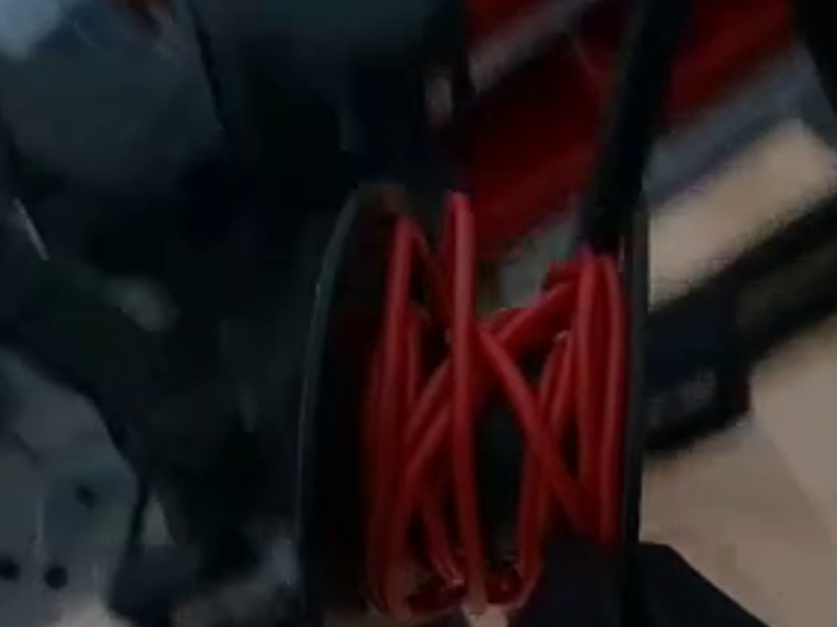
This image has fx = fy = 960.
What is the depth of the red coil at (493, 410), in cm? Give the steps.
True size ≈ 3.2 cm
Opposite edges: (368, 407), (622, 415)
Size in the image = sqrt((622 - 368)^2 + (415 - 407)^2) = 254 px
Depth = focal length * true size / size in the image = 960 * 3.2 / 254 = 12.1 cm
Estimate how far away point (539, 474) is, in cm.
11.1
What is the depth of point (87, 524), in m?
2.89
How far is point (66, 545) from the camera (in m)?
2.88
